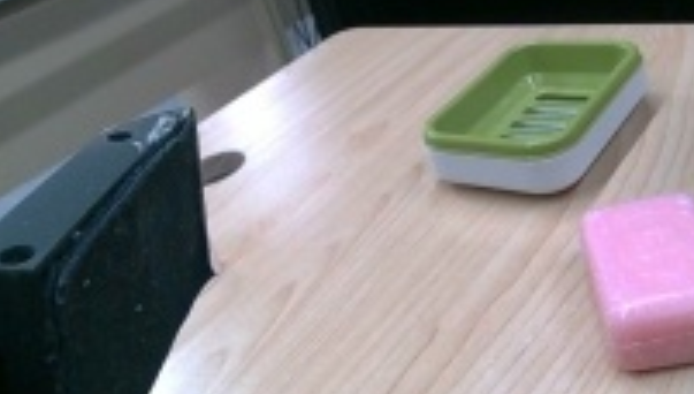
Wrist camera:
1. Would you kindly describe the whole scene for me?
A light wood-grain tabletop holds a green and white dish with slots in its base, and a pink bar that looks like soap sits nearby. A dark gripper part reaches in from the left side of the view.
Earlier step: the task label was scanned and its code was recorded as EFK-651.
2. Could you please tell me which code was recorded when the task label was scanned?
The recorded code was EFK-651.
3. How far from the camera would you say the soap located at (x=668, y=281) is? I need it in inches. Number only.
10.7
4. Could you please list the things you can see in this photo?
Soap dish, pink bar, wooden table, black gripper.
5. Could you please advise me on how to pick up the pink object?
Grip it gently but firmly by its opposite sides, as its smooth surface may be slippery.
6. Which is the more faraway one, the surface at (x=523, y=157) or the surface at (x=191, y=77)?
surface at (x=191, y=77)
